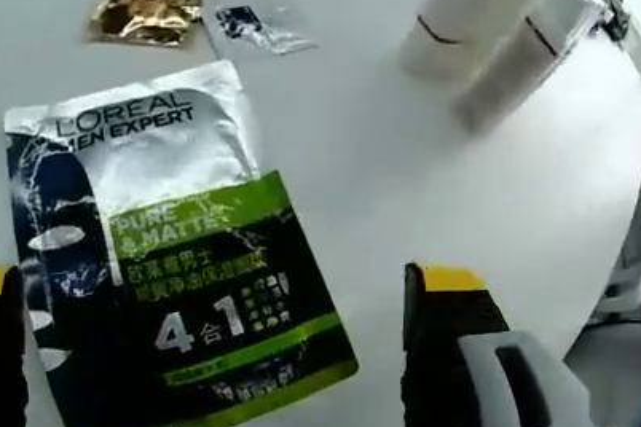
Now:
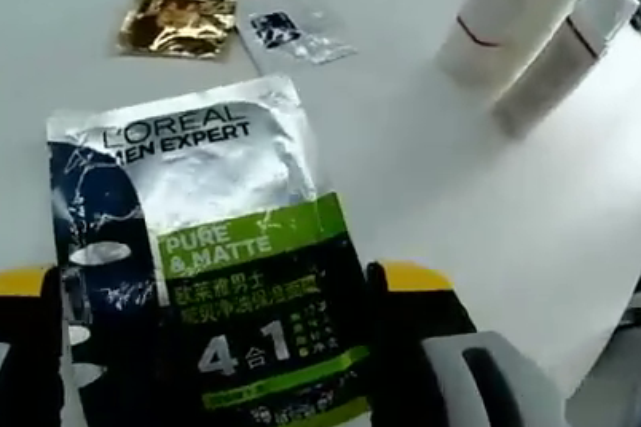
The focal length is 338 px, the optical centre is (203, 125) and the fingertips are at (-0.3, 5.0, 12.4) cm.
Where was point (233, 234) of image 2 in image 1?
[179, 213]
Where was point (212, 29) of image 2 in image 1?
[178, 19]
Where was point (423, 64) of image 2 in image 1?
[382, 59]
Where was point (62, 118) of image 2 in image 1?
[20, 110]
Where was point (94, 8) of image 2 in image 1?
out of view
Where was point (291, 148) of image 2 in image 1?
[233, 131]
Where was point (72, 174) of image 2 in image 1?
[28, 163]
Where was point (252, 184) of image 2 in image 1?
[197, 165]
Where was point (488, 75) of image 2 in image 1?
[449, 72]
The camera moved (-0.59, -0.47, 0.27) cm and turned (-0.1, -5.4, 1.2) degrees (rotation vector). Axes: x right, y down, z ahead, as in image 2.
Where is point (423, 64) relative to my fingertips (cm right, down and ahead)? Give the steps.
Same point in image 1: (382, 59)
Lens distortion: too large to triangulate
Estimated depth: about 17.4 cm
Right of the camera: about 13.5 cm
Down from the camera: about -3.8 cm
From the fingertips = (right, down, depth) - fingertips = (13.5, -3.8, 17.4) - (-0.3, 5.0, 12.4) = (13.8, -8.8, 5.0) cm
Between the fingers? no
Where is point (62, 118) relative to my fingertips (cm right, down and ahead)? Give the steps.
Same point in image 1: (20, 110)
Lens distortion: too large to triangulate
Estimated depth: about 15.8 cm
Right of the camera: about -7.0 cm
Down from the camera: about -0.4 cm
From the fingertips = (right, down, depth) - fingertips = (-7.0, -0.4, 15.8) - (-0.3, 5.0, 12.4) = (-6.7, -5.4, 3.4) cm
Between the fingers? no
